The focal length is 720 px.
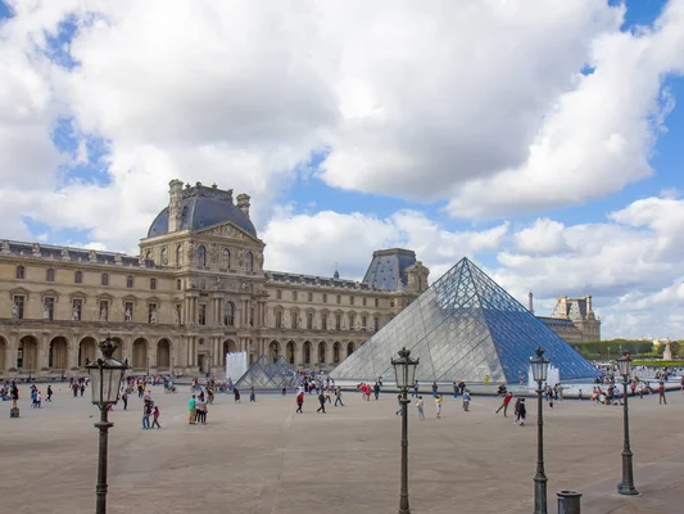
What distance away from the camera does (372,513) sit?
11.0 metres

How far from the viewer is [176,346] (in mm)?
66424

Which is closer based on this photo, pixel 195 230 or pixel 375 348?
pixel 375 348

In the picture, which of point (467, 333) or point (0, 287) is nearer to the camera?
point (467, 333)

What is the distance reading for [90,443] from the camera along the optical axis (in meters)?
18.7

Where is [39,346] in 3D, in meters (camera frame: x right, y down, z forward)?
(-23.81, 7.02, 57.24)

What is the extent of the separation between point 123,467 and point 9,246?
48484 mm

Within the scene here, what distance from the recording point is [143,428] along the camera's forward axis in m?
22.5

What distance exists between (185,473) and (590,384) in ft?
123

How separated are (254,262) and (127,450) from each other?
56.9m

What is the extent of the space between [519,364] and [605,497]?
30.9m

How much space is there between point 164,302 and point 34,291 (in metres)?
12.7

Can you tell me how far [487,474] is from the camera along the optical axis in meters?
14.1

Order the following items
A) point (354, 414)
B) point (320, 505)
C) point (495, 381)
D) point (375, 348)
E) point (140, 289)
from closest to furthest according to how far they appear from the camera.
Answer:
point (320, 505) < point (354, 414) < point (495, 381) < point (375, 348) < point (140, 289)

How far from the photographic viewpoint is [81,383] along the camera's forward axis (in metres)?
42.5

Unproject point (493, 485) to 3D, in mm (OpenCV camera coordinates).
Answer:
(2752, 4139, 13100)

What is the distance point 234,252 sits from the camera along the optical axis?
7192 centimetres

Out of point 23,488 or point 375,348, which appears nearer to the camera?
point 23,488

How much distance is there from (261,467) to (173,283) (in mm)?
55721

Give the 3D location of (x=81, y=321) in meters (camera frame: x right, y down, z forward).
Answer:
(-21.35, 5.31, 59.61)

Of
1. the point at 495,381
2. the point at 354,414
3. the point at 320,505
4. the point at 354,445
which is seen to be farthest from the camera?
the point at 495,381

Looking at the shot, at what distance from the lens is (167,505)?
11.6 meters

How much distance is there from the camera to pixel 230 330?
70.5 m
